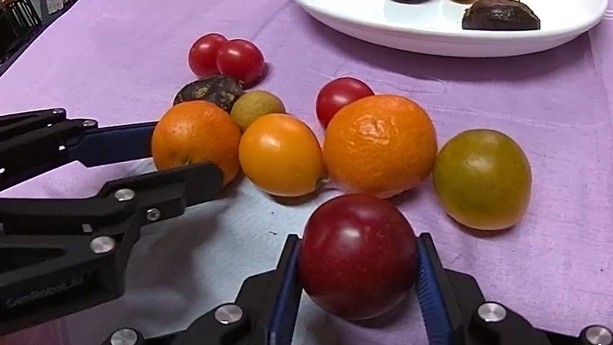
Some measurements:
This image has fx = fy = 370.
Scanning the photo from right to left, which object comes up first: the dark red plum or the green-orange fruit at column 480, row 178?
the green-orange fruit
Which side edge of the frame is the green-orange fruit at column 480, row 178 closest to: right or left?
right
Reading the picture upward from its lower edge, which comes last, the dark red plum or the green-orange fruit at column 480, row 178?
the green-orange fruit
In image coordinates where y increases downward, which object has the smaller y value: the green-orange fruit at column 480, row 178 or the dark red plum?
the green-orange fruit
